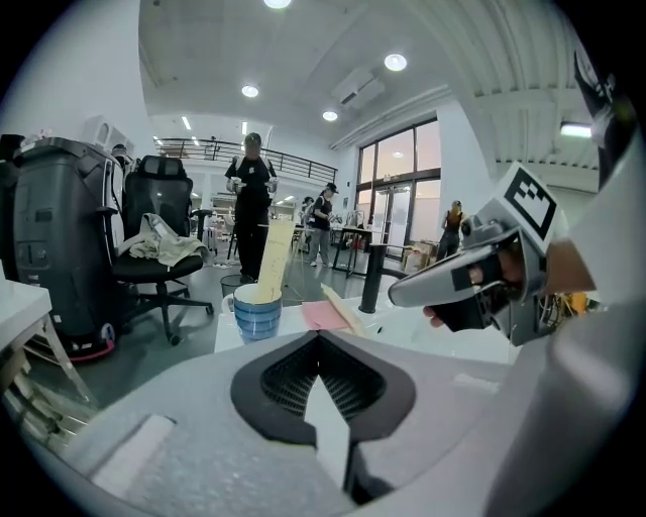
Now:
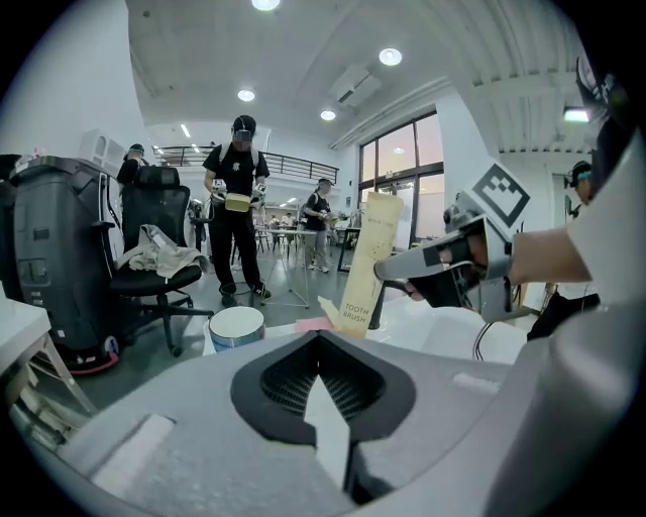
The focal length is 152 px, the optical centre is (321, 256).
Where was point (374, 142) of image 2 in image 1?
[374, 145]
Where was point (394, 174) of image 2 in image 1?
[391, 177]
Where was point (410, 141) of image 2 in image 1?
[409, 146]
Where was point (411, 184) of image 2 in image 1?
[408, 188]
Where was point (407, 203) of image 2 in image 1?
[403, 207]
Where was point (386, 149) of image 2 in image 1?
[385, 153]
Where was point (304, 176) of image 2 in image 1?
[303, 174]
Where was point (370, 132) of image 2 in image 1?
[371, 135]
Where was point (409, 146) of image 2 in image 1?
[408, 151]
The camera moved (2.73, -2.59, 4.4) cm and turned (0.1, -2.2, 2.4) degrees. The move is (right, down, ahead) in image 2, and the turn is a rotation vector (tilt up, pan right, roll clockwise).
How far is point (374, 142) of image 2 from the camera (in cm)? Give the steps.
In image 1: (374, 145)
Lens distortion: too large to triangulate
Depth by eye ≈ 482.6 cm
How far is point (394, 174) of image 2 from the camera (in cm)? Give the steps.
In image 1: (391, 177)
Lens distortion: too large to triangulate
Depth by eye ≈ 431.6 cm
